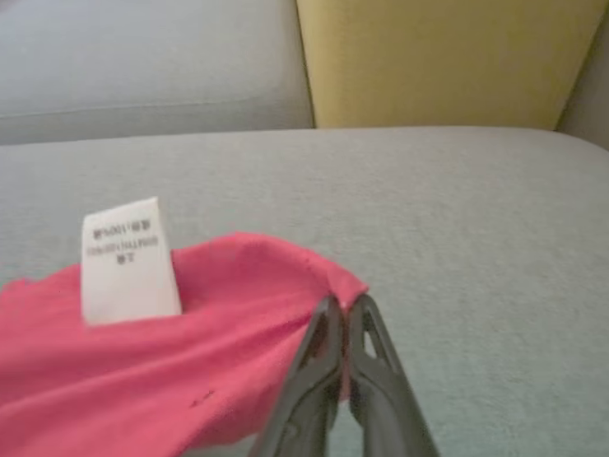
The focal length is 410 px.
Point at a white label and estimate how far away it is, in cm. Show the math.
Position in the image: (126, 263)
Endpoints: (111, 209), (134, 320)
Span in the image = √((134 - 111)² + (320 - 209)²) = 113 px
Actual span ≈ 3.1 cm
Distance = focal length · actual span / span in the image = 410 · 3.1 / 113 = 11.2 cm
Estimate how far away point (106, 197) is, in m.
0.281
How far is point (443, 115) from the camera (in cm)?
47.2
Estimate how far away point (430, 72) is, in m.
0.434
